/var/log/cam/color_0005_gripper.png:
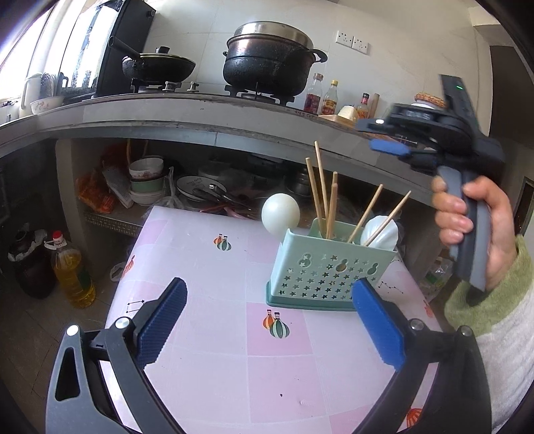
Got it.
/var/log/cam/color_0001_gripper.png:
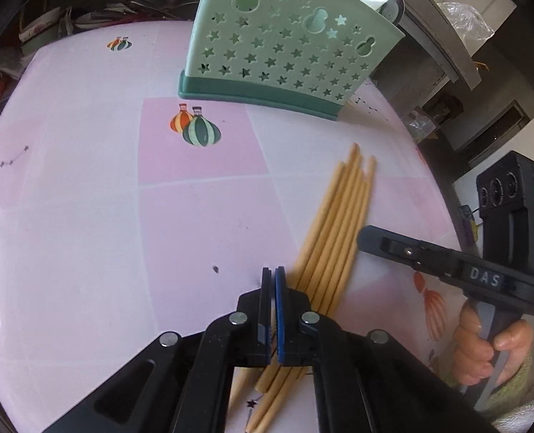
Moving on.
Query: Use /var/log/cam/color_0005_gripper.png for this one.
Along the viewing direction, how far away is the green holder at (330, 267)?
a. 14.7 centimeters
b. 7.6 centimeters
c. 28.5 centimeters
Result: c
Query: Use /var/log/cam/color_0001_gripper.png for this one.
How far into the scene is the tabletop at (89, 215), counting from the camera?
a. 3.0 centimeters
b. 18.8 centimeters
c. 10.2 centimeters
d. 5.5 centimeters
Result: c
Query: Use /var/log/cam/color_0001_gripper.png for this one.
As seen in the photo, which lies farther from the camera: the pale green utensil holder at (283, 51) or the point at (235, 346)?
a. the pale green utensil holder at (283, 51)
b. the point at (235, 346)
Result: a
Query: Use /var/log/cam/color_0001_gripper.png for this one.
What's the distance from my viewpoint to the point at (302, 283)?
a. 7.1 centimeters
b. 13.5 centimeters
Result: b
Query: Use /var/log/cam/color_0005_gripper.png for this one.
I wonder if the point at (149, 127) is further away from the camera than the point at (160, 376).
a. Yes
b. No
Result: a
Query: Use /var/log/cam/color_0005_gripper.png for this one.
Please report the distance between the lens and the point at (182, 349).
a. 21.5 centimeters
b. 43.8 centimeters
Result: a
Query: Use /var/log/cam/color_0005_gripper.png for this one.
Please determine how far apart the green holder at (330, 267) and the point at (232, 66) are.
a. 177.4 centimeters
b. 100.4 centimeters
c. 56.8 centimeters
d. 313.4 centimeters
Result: c
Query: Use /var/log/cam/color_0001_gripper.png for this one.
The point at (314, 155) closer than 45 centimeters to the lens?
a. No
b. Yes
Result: b
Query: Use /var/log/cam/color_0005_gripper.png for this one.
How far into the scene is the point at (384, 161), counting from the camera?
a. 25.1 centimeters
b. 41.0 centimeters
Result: b
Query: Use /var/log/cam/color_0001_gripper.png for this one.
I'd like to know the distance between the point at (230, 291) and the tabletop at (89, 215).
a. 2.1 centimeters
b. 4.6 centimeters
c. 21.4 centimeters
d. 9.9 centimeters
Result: d
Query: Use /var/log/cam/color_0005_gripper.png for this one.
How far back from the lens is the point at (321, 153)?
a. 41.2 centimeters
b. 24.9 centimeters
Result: a
